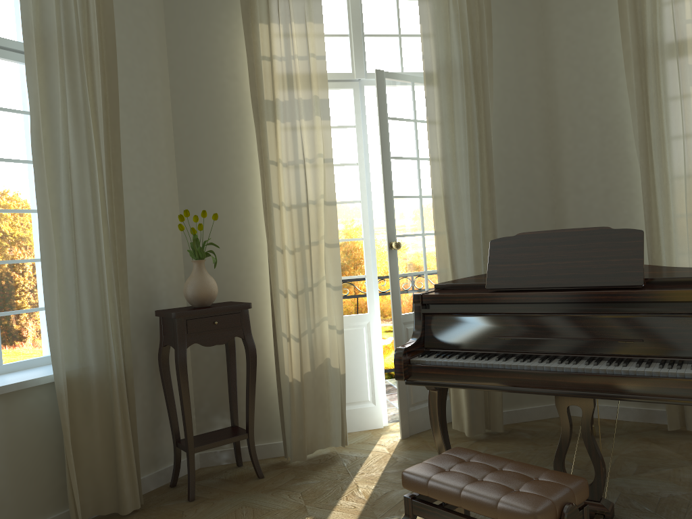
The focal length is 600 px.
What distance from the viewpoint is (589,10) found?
14.5ft

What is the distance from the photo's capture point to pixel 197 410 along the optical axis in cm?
409

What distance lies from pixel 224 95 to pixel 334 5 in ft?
3.96

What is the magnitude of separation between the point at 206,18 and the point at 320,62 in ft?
2.74

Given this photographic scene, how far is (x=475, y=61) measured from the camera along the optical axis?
14.1 feet

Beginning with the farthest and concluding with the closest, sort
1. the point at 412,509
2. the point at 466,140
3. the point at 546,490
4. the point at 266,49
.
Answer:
the point at 466,140 → the point at 266,49 → the point at 412,509 → the point at 546,490

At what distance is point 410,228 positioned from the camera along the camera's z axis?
451 cm

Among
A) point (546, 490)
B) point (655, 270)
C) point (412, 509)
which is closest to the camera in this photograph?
point (546, 490)

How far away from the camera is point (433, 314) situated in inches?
123

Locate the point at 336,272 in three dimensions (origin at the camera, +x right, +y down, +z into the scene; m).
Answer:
(-0.06, 0.09, 4.10)

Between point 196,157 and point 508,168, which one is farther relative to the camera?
point 508,168

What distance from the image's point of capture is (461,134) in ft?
14.1

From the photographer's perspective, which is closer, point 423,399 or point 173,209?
point 173,209

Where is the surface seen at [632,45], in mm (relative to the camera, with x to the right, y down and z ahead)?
(1953, -1460, 4090)

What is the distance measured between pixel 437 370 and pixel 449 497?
0.82 metres

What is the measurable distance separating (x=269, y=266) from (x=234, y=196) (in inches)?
22.1

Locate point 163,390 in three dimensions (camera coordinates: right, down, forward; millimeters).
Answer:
(-1180, 844, 3870)

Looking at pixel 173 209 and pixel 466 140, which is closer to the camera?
pixel 173 209

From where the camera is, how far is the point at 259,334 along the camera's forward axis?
13.7 feet

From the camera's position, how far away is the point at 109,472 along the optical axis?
336 centimetres

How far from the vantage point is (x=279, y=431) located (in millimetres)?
4203

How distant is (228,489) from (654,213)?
334cm

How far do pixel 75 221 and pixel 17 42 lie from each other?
1189mm
